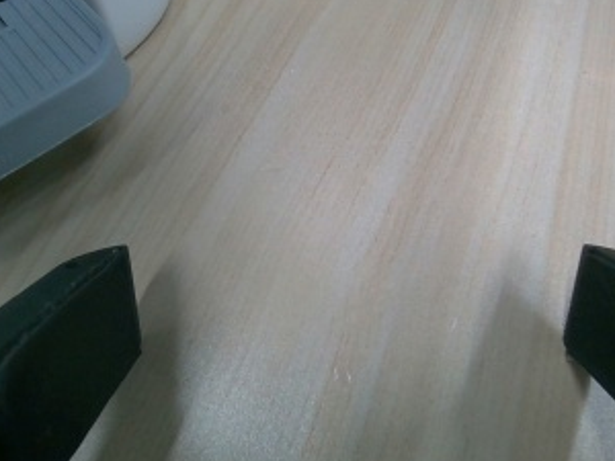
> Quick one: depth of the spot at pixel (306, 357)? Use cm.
about 9.5 centimeters
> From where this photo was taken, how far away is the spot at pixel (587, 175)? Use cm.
about 11.9 centimeters
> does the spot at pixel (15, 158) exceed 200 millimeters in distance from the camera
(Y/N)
N
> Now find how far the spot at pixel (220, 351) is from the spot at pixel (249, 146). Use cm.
about 5.5 centimeters
